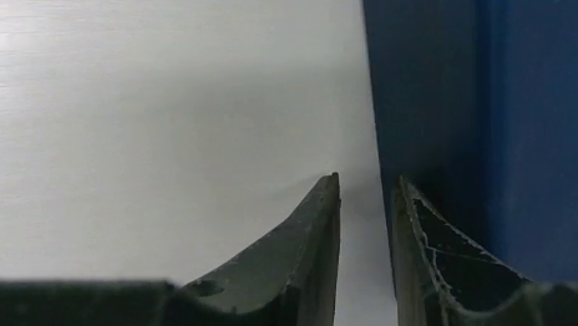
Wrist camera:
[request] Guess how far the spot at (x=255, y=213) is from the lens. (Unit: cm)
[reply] 15.5 cm
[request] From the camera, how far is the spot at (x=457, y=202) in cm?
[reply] 13.9 cm
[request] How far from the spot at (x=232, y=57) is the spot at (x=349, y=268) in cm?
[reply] 7.7 cm
